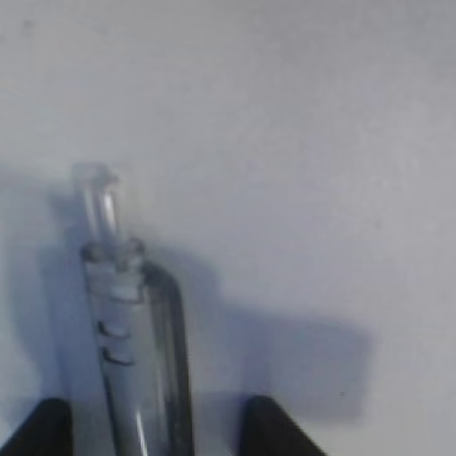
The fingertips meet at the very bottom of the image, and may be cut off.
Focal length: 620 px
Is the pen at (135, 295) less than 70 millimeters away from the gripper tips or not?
Yes

